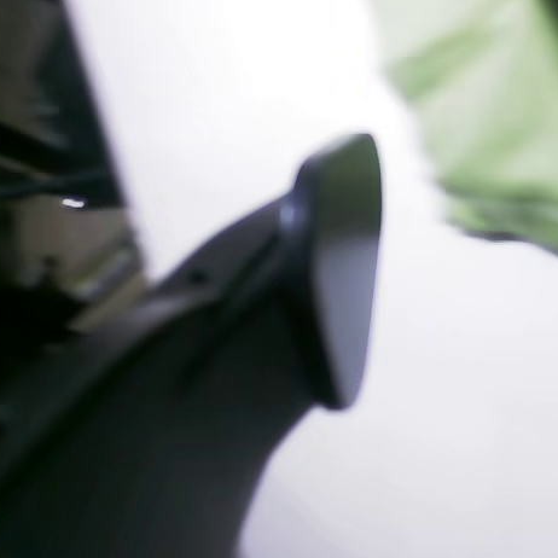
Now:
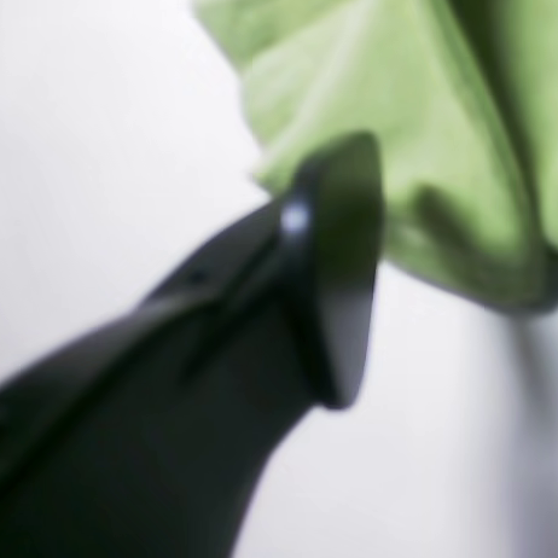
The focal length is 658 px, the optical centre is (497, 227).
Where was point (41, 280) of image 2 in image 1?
hidden
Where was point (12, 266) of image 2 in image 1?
hidden
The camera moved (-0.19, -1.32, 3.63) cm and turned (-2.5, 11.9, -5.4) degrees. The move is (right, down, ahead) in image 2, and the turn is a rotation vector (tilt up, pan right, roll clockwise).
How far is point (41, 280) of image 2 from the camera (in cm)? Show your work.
Same point in image 1: hidden, so can't triangulate
Depth by eye: about 23.6 cm
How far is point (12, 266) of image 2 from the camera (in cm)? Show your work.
Same point in image 1: hidden, so can't triangulate
Depth by eye: about 24.4 cm
